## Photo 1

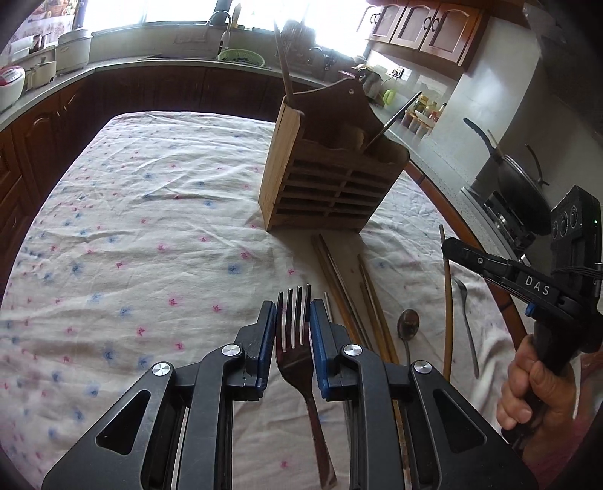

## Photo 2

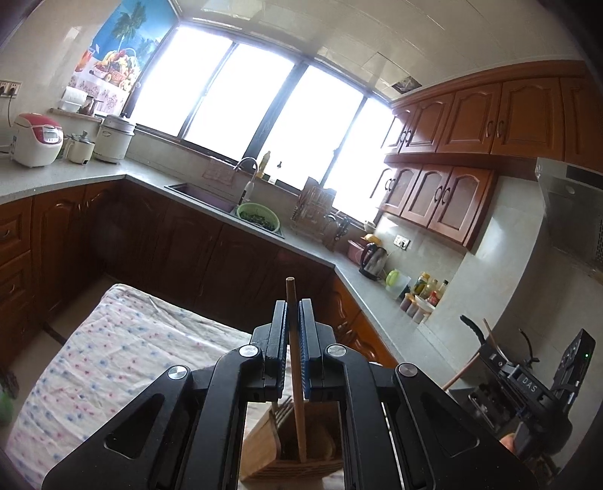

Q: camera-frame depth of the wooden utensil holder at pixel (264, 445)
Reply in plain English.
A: Relative to the camera, the wooden utensil holder at pixel (264, 445) sits at a depth of 18.6 centimetres.
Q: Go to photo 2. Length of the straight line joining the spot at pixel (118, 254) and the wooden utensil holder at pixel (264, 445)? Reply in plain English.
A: As the crow flies, the spot at pixel (118, 254) to the wooden utensil holder at pixel (264, 445) is 146.5 centimetres.
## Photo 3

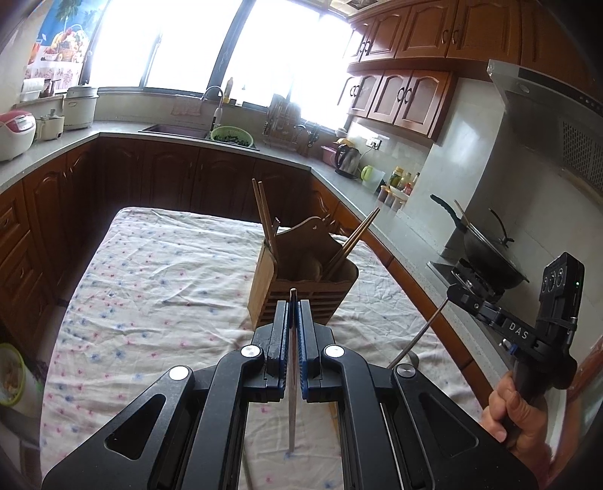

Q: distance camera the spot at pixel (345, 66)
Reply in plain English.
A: The range from the camera to the spot at pixel (345, 66) is 144.3 centimetres.
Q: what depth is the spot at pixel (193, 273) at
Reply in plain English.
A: The camera sees the spot at pixel (193, 273) at a depth of 41.0 centimetres.
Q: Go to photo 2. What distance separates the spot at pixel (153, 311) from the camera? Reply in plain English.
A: The spot at pixel (153, 311) lies at roughly 42.5 centimetres from the camera.
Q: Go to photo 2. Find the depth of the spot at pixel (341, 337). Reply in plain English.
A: The camera is separated from the spot at pixel (341, 337) by 101.8 centimetres.
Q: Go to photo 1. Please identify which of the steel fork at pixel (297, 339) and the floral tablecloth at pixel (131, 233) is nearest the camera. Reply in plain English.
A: Comparing the steel fork at pixel (297, 339) with the floral tablecloth at pixel (131, 233), the nearer to the camera is the steel fork.
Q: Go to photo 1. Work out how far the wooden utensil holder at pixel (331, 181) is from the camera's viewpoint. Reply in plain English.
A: The camera depth at the wooden utensil holder at pixel (331, 181) is 23.2 centimetres.
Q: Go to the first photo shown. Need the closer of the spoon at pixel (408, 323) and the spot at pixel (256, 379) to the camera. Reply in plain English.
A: In the comparison between the spoon at pixel (408, 323) and the spot at pixel (256, 379), the closer to the camera is the spot at pixel (256, 379).
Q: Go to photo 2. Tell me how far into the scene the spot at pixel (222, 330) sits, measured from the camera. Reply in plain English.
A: The camera is separated from the spot at pixel (222, 330) by 48.8 centimetres.
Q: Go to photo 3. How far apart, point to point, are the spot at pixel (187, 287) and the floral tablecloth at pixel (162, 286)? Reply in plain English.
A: The spot at pixel (187, 287) and the floral tablecloth at pixel (162, 286) sit about 4.5 centimetres from each other.
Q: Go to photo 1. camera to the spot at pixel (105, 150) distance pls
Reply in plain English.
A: The spot at pixel (105, 150) appears at a camera distance of 27.0 centimetres.
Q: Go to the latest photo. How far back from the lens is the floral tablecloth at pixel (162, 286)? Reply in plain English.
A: The distance from the camera to the floral tablecloth at pixel (162, 286) comes out to 35.5 centimetres.
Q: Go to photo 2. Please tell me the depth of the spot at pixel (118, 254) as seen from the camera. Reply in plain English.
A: The depth of the spot at pixel (118, 254) is 118.5 centimetres.
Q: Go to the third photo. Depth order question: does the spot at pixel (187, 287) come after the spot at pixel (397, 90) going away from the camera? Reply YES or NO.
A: NO
